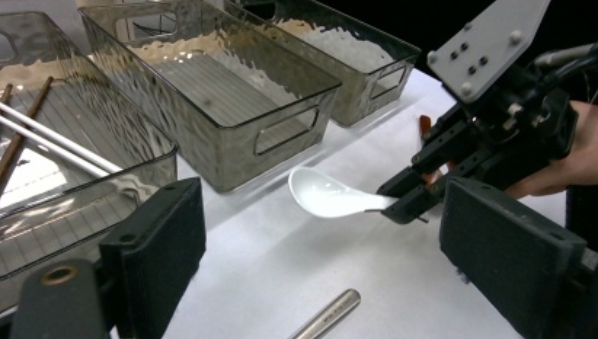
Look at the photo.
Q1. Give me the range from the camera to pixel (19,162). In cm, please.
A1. About 26.7 cm

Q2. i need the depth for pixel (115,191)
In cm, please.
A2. About 19.2 cm

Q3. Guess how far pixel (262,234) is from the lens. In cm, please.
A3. About 26.7 cm

